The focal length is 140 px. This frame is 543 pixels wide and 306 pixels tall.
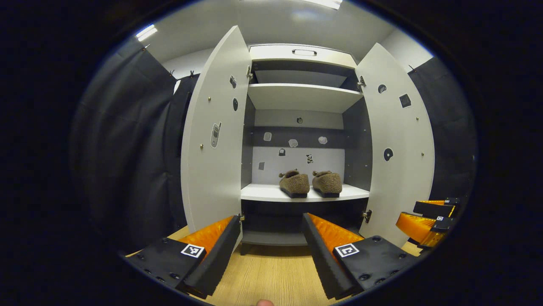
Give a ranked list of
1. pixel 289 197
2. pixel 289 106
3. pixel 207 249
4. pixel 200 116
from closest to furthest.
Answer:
pixel 207 249 → pixel 200 116 → pixel 289 197 → pixel 289 106

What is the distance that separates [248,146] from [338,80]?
0.633m

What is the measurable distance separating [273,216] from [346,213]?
41.4cm

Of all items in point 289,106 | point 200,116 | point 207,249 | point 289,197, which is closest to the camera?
point 207,249

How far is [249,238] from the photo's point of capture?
1.572 feet

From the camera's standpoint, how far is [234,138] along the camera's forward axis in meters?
0.368

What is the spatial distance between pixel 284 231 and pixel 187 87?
1419 mm

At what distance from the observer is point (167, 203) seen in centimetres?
77.2

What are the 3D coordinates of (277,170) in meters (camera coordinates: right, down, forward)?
(0.038, 0.096, 0.714)

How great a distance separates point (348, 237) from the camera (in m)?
0.080

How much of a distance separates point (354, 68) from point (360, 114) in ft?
0.860

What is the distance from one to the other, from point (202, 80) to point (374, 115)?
545 millimetres

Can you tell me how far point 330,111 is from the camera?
0.680 m

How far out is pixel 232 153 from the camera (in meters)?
0.359

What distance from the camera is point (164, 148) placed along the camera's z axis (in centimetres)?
81.3

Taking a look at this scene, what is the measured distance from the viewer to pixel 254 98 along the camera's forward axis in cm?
60.0

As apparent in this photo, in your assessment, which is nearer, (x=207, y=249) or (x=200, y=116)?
(x=207, y=249)

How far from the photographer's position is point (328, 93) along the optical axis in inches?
19.49

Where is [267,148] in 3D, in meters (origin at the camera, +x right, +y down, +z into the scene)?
(-0.014, -0.034, 0.719)

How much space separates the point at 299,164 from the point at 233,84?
0.542m

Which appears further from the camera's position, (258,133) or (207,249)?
(258,133)

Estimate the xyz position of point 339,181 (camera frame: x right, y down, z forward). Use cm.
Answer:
(21.8, 9.7, 38.3)

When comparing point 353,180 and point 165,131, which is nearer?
point 353,180
